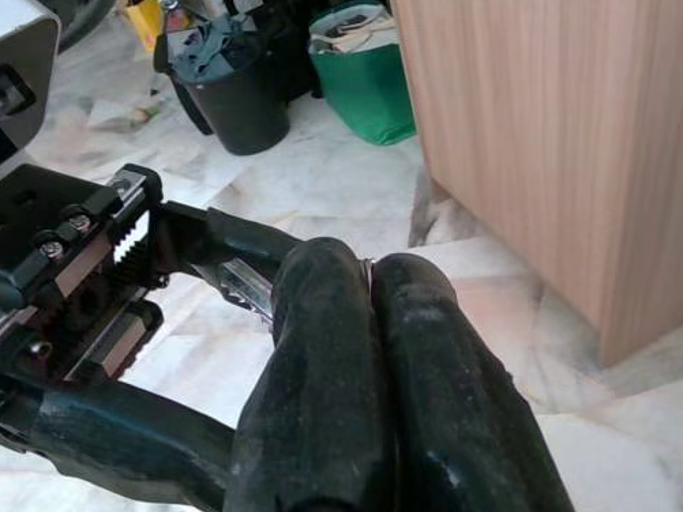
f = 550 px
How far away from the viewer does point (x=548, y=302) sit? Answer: approx. 1043 mm
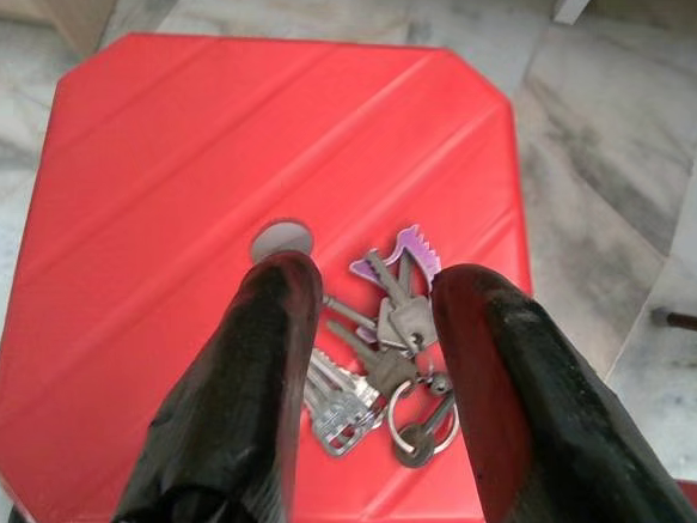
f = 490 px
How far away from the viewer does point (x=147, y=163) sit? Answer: approx. 250 mm
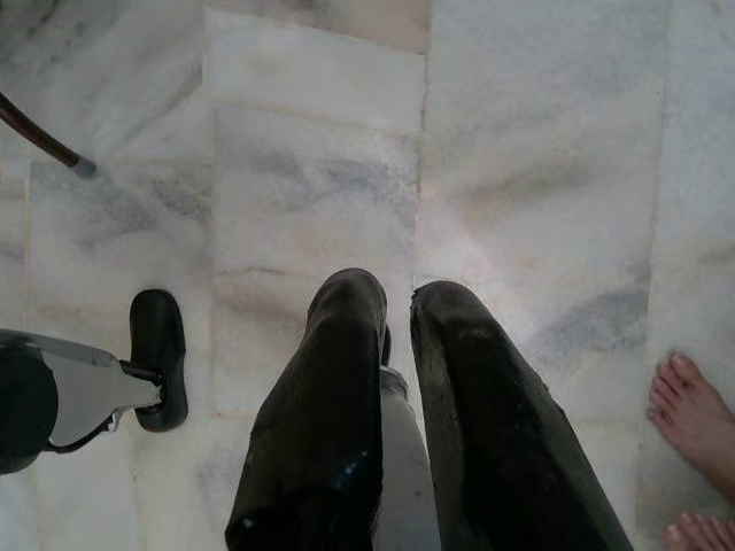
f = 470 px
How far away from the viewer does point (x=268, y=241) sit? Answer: approx. 645 mm
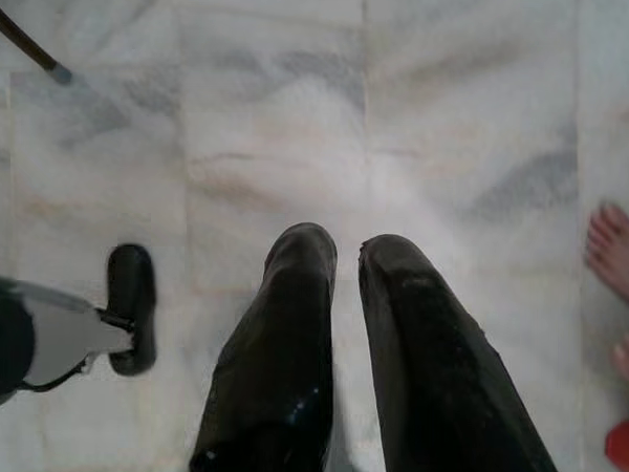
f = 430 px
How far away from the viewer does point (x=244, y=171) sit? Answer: approx. 646 mm
